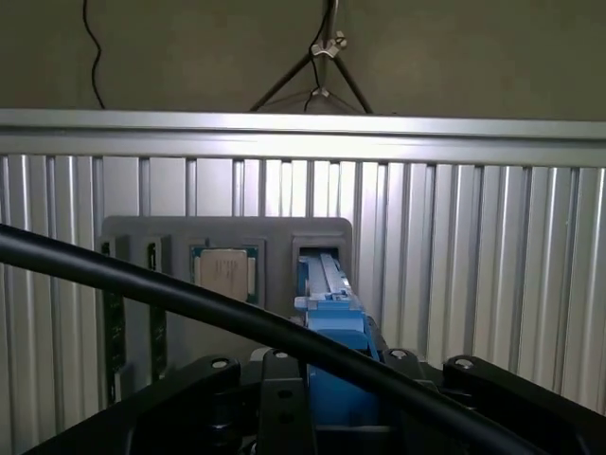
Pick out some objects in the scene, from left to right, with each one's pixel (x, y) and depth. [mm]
green RAM module: [115, 326]; 301 mm
green RAM module: [158, 340]; 303 mm
metal tripod stand: [329, 46]; 730 mm

